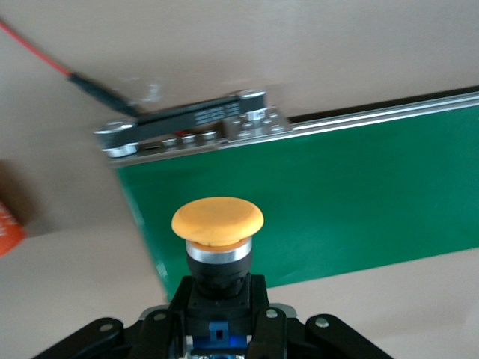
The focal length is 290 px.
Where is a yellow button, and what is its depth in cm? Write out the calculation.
Location: (213, 221)
Opposite edges: (172, 221), (263, 221)
Size in pixels = 263 - 172 = 91 px
Physical size ~ 4.0 cm
Depth = focal length * physical size / size in pixels = 290 * 4.0 / 91 = 12.7 cm
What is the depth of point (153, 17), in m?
0.220
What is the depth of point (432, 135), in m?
0.219
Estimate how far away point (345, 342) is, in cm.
9.7
